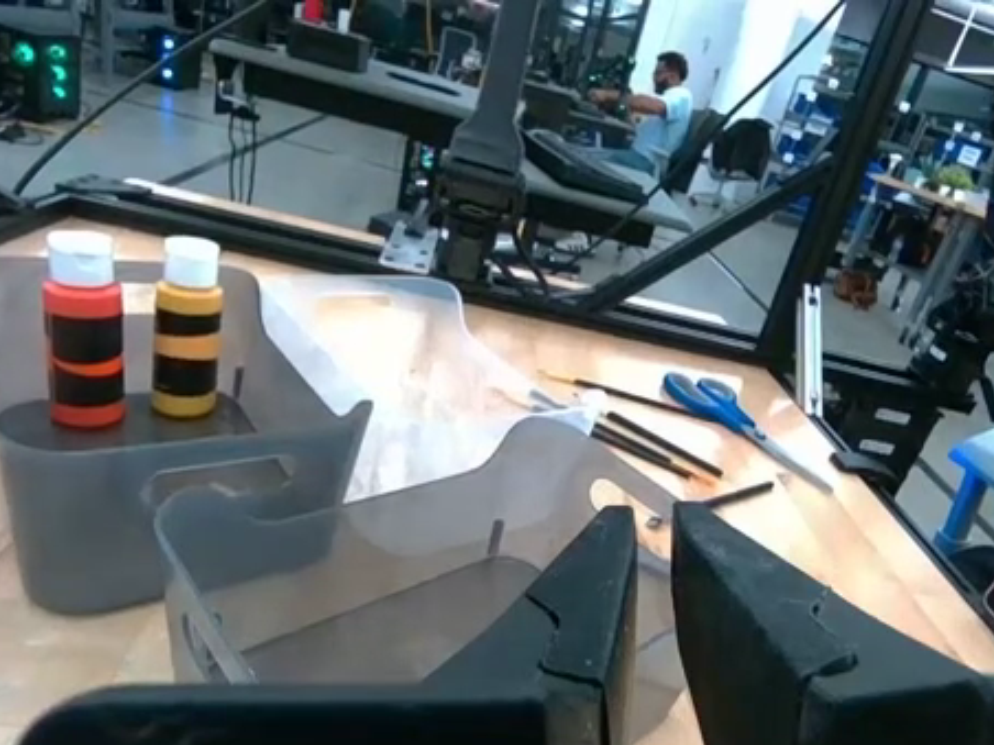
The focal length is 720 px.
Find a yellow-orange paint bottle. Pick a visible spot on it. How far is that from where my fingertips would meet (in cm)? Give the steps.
Where the fingertips would meet: at (649, 532), depth ≈ 11.0 cm
Yellow-orange paint bottle: at (190, 293), depth ≈ 39.5 cm
Forward = object depth - fingertip depth = 39.5 - 11.0 = 28.5 cm
Right of the fingertips ≈ -23.0 cm
Down from the fingertips ≈ -8.3 cm
Total distance = √(forward² + right² + down²) = √(28.5² + (-23.0)² + (-8.3)²) = 37.6 cm
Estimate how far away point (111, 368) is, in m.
0.384
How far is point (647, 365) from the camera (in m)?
0.771
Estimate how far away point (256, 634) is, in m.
0.304
